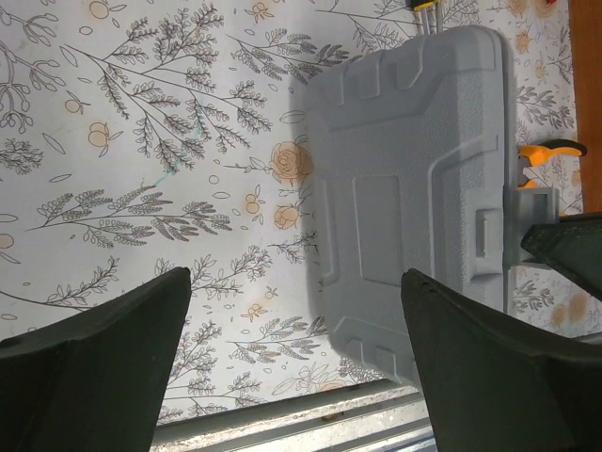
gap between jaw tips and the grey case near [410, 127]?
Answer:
About 10.0 centimetres.
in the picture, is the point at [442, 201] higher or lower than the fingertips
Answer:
The point at [442, 201] is higher in the picture.
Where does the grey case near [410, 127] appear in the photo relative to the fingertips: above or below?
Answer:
In the photo, the grey case near [410, 127] is above the fingertips.
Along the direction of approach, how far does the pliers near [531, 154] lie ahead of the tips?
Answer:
19.8 centimetres from the fingertips.
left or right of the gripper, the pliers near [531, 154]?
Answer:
right
